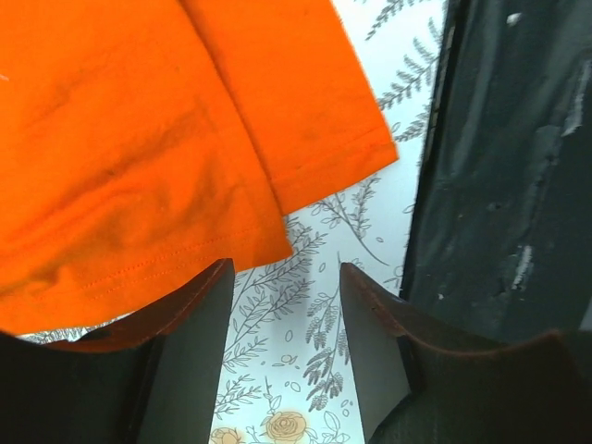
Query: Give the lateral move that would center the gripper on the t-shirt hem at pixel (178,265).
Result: To be in line with the t-shirt hem at pixel (178,265), the fingertips should slide 5 centimetres to the left.
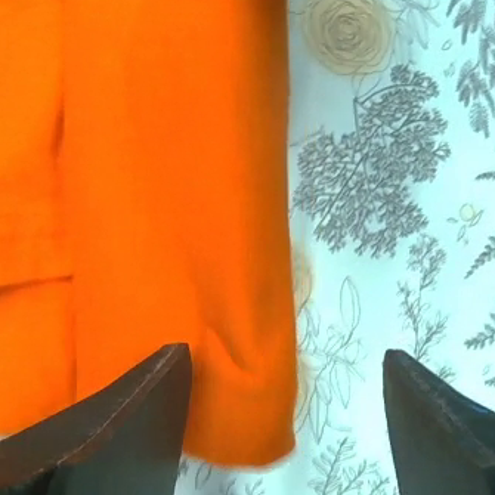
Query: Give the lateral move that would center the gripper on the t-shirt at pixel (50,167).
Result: To be in line with the t-shirt at pixel (50,167), the fingertips should slide 7 centimetres to the left.
